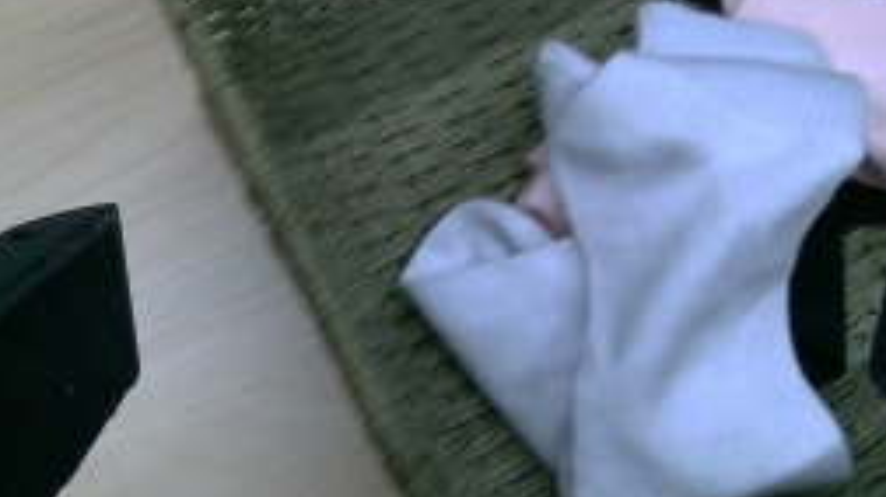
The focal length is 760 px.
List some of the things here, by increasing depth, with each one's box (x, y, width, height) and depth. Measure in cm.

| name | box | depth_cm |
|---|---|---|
| white sock | [403, 200, 182, 269] | 23.7 |
| black sock | [788, 214, 59, 174] | 25.0 |
| pink sock | [515, 144, 56, 94] | 25.2 |
| white sock | [634, 0, 196, 70] | 27.1 |

